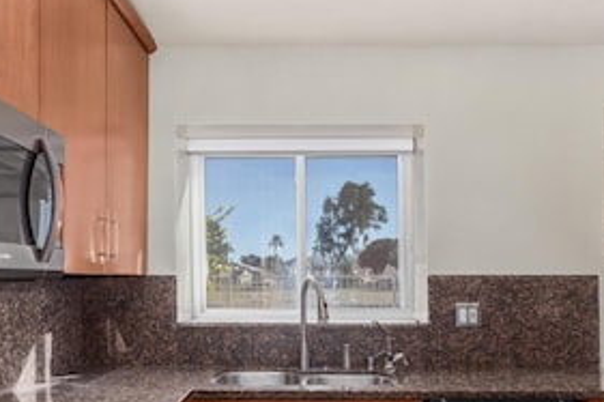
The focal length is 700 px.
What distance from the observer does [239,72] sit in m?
3.22

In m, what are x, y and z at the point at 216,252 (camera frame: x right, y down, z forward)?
(-0.40, 0.25, 3.31)

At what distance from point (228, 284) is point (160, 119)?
82 centimetres

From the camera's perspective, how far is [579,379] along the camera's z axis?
260 centimetres

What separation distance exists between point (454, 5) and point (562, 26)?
1.70 feet

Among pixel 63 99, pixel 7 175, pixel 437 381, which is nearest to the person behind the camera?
pixel 7 175

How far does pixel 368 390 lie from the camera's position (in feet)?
8.04

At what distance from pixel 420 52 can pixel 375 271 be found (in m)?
1.01

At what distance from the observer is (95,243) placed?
7.85 ft

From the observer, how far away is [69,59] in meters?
2.20

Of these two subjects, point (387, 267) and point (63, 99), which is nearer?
point (63, 99)

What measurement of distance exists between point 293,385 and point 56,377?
3.04ft

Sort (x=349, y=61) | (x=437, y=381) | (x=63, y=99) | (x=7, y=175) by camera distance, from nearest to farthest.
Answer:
(x=7, y=175)
(x=63, y=99)
(x=437, y=381)
(x=349, y=61)

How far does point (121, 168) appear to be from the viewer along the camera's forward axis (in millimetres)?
2739

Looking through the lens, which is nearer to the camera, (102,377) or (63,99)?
(63,99)

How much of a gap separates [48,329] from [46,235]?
116cm

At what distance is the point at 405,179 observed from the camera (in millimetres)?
3273

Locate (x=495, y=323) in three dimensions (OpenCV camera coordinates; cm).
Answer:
(85, 54, 301)

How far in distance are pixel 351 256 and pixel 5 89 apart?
6.14ft

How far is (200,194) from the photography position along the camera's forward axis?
10.9ft

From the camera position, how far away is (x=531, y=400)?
2386 mm

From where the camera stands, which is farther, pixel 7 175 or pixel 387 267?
pixel 387 267

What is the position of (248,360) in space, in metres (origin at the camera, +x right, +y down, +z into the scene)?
(-0.24, 0.71, 3.04)
